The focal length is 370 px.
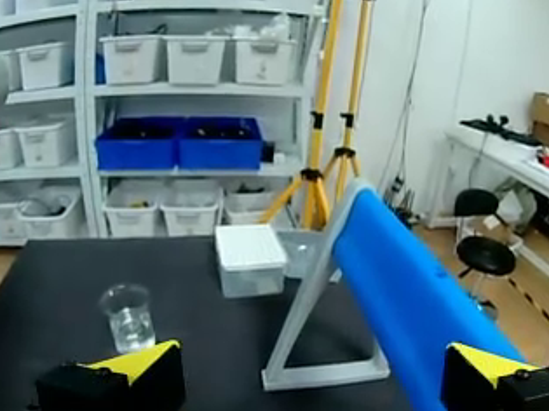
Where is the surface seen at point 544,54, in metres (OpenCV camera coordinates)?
(2.343, -1.389, 2.413)

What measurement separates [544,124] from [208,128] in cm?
278.5

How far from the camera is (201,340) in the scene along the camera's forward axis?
49.2cm

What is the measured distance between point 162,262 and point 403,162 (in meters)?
2.326

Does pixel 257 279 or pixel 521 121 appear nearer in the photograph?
pixel 257 279

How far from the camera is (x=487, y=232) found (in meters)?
1.961

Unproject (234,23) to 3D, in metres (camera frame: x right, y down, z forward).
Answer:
(-0.255, -1.058, 1.954)

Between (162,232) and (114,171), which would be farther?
(162,232)

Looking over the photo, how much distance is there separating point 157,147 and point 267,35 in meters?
0.728

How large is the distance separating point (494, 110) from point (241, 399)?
302.6 centimetres

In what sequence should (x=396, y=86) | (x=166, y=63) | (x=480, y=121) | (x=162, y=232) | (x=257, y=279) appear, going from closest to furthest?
(x=257, y=279)
(x=166, y=63)
(x=162, y=232)
(x=480, y=121)
(x=396, y=86)

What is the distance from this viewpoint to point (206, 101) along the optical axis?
2.242 metres

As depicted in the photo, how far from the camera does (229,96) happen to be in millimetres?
2244

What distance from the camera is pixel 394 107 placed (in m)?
2.431

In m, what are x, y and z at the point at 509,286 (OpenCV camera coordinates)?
(1.462, 0.504, 1.922)

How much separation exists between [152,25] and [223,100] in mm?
667

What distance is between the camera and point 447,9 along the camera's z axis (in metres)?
2.183

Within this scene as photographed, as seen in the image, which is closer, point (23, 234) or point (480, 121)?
point (23, 234)

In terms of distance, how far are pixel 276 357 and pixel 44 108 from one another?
7.489ft

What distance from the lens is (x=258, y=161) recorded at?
1828 mm

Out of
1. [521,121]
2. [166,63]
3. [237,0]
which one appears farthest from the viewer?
[521,121]

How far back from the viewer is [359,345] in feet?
1.616

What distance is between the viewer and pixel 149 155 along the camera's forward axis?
171.9 centimetres
